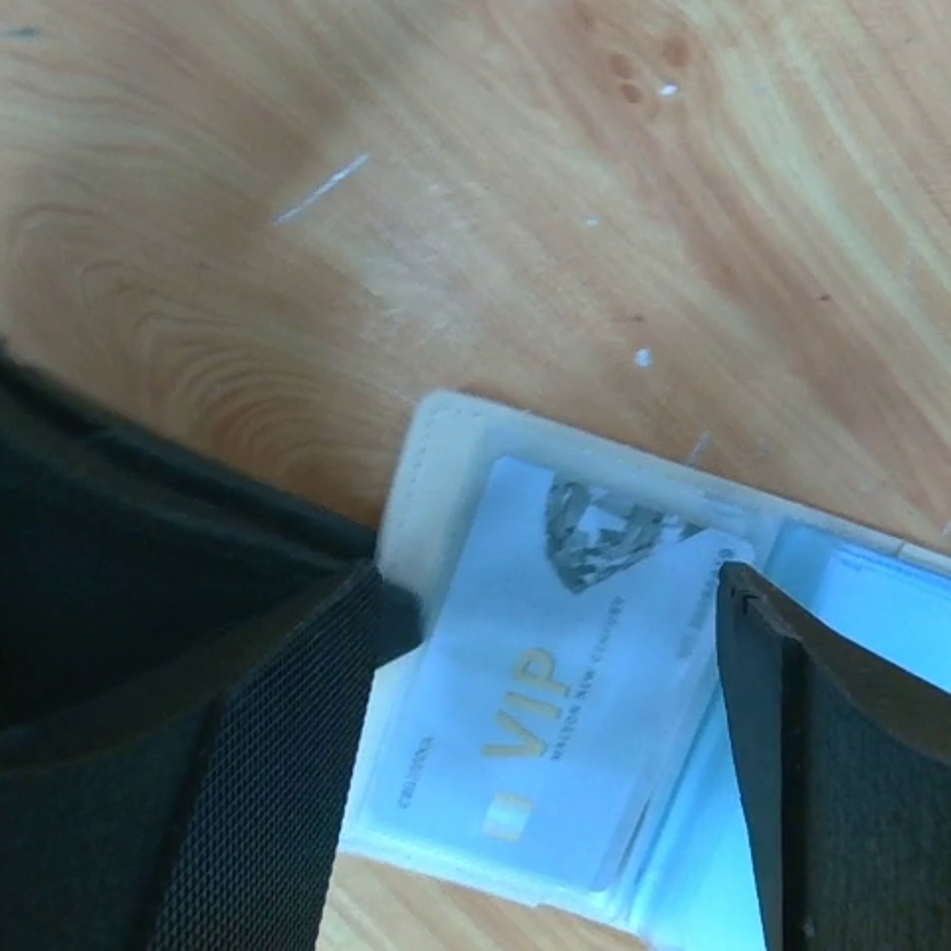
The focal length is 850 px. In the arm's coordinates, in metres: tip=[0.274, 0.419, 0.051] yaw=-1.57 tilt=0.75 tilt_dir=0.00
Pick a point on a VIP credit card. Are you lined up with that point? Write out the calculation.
VIP credit card: at (545, 718)
Going straight down, the gripper lands at: (551, 557)
Error right in the picture: about -0.001 m
Error up in the picture: about -0.034 m
Picture right, in the arm's axes = (cos(yaw), sin(yaw)) = (cos(-1.57), sin(-1.57)) = (0.001, -1.000)
Picture up, in the arm's axes = (-sin(yaw), cos(yaw)) = (1.000, 0.001)
Move = error right * picture right + error up * picture up = -0.001 * (0.001, -1.000) + (-0.034) * (1.000, 0.001) = (-0.034, 0.001) m
New position = tip + move = (0.274, 0.419) + (-0.034, 0.001) = (0.240, 0.420) m
Length of the move = sqrt((-0.034)^2 + 0.001^2) = 0.034 m
Lined up (within 0.02 m)? 0.034 >= 0.02, so no
